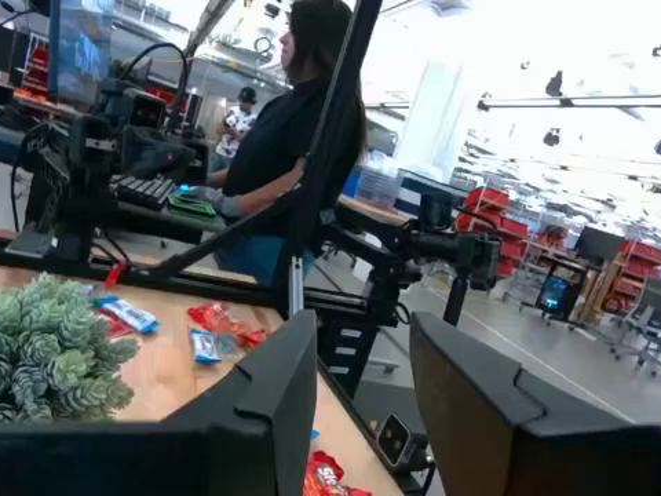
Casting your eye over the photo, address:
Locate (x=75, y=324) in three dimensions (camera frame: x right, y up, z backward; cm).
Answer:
(-16.8, -5.0, -28.8)

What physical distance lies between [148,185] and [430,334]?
1147 millimetres

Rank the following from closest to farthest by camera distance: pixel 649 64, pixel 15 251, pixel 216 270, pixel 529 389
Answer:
pixel 529 389
pixel 15 251
pixel 216 270
pixel 649 64

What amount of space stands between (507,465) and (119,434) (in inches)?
2.05

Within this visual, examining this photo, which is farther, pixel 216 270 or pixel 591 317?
pixel 591 317

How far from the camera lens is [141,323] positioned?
599mm

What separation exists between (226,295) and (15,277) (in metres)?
0.321

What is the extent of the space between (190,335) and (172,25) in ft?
15.893

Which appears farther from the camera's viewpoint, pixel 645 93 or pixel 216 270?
pixel 645 93

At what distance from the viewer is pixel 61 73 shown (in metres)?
0.967

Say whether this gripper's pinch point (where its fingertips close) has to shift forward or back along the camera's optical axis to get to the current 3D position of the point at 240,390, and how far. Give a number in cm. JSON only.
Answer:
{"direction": "back", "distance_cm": 4.3}

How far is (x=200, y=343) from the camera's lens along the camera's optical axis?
599 mm

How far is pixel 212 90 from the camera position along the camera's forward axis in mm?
4814

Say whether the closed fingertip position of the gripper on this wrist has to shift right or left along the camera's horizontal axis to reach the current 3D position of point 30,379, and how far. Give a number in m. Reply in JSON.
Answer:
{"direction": "left", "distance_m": 0.188}

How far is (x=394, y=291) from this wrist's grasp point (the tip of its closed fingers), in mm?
863

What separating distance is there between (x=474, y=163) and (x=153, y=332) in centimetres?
468.3

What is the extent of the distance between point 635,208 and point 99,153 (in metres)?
4.957

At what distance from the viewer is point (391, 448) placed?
472mm

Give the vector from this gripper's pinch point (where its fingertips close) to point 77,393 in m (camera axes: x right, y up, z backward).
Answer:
(-0.163, -0.068, -0.158)

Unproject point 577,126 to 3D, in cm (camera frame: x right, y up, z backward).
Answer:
(243.6, 120.2, -441.0)

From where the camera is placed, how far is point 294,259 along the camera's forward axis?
0.836 m

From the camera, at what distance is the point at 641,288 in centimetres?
437.7

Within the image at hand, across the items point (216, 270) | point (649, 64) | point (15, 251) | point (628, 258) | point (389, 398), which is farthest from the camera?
point (628, 258)

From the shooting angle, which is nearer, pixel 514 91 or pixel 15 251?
pixel 15 251

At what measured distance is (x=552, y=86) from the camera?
14.545 ft

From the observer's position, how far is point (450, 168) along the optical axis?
188.19 inches

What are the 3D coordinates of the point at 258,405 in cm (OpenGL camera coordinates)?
(-1.0, -2.2, -6.2)
